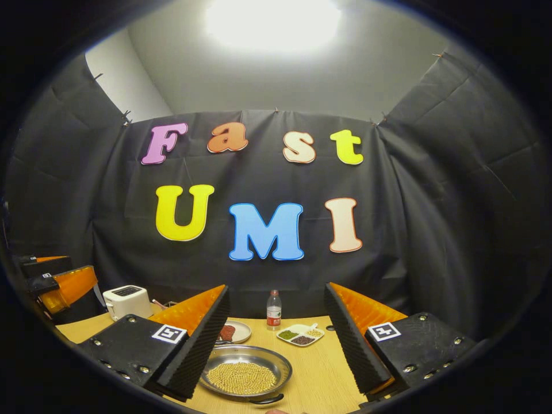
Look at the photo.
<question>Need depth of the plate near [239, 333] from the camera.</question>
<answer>0.560 metres.</answer>
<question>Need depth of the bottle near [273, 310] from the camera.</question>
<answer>0.632 metres.</answer>
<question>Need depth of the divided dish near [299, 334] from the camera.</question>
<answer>0.544 metres.</answer>
